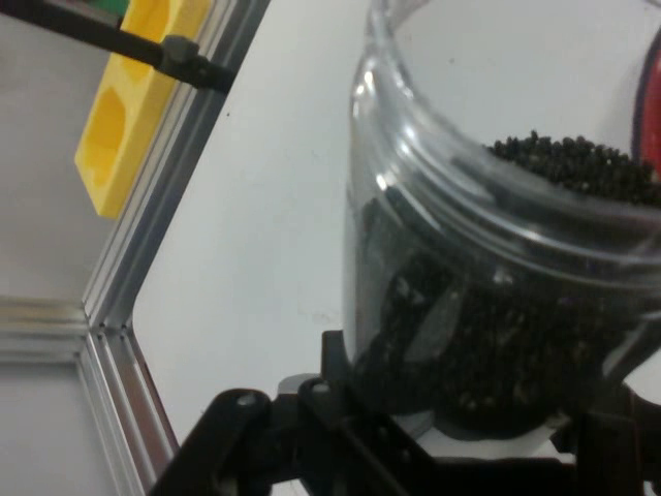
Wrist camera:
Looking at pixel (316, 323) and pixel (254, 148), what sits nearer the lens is pixel (316, 323).
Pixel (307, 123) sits 18.1 inches from the camera.
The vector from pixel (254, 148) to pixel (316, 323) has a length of 6.4 inches.
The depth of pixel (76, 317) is 30.4 inches.
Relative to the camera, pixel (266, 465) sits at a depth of 5.0 inches.
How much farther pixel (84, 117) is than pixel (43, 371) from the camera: 20.9 inches.
